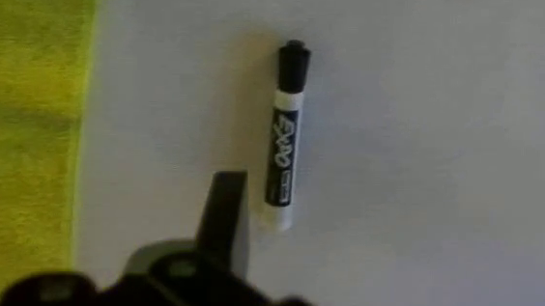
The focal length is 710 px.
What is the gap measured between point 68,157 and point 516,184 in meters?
0.294

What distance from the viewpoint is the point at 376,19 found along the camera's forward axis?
0.407m

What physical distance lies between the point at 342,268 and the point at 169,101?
0.176 meters

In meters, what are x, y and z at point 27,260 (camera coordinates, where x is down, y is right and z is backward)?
(0.067, -0.154, -0.462)

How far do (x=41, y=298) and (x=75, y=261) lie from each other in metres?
0.373

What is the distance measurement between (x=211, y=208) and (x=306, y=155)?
1.019 ft

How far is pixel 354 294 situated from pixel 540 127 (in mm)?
175

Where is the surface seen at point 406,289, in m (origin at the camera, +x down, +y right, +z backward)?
(0.098, 0.097, -0.518)

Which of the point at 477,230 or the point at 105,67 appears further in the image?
the point at 477,230

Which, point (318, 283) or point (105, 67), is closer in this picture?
point (105, 67)

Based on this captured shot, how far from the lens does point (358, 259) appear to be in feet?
1.633

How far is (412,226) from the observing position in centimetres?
48.9

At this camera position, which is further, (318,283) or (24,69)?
(318,283)

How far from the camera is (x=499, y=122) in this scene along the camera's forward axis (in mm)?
454

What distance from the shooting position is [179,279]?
0.374ft

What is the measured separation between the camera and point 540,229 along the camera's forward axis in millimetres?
505

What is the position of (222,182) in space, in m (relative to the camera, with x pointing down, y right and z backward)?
(0.006, -0.010, -0.147)

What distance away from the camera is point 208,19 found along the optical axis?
1.296 ft

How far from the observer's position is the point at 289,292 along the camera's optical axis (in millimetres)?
504

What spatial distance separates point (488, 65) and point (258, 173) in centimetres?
15.9

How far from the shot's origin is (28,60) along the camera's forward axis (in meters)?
0.393
